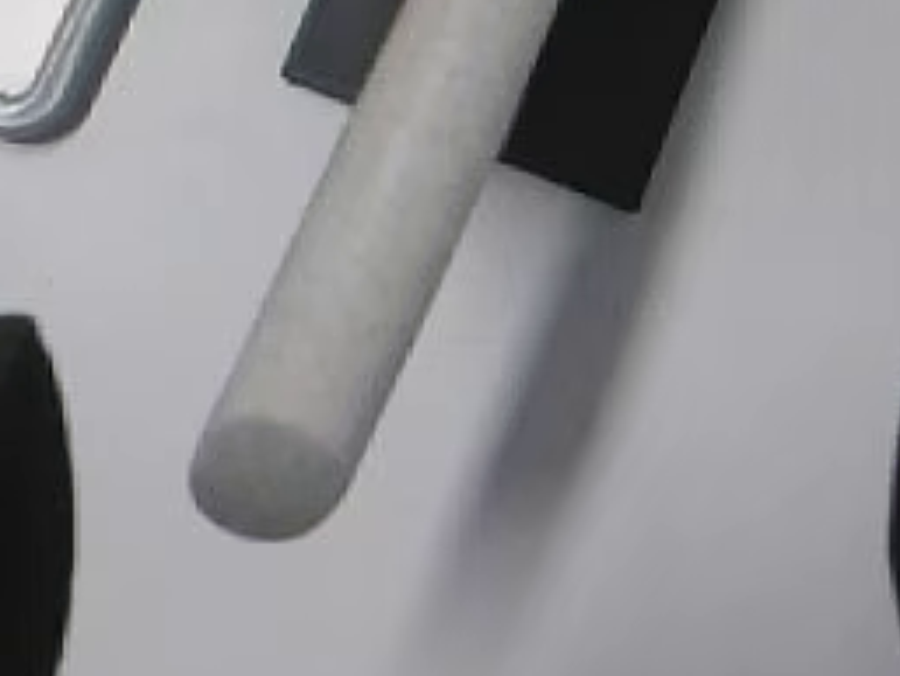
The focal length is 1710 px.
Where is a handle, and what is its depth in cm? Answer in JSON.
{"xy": [379, 229], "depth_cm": 20.3}
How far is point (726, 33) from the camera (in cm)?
35.7
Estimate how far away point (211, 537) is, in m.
0.342
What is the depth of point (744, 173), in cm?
35.4
